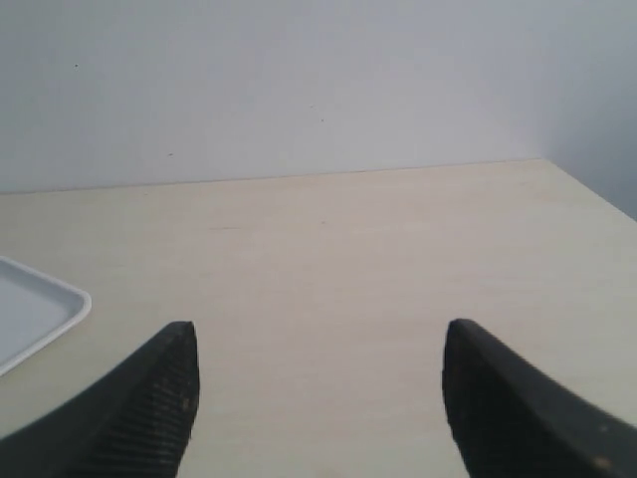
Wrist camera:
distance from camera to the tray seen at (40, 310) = 16.6in.
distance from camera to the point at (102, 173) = 24.6in.
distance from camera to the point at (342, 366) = 14.3in.
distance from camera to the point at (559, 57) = 24.6in.
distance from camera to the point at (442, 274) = 18.2in.
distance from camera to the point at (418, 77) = 24.3in.
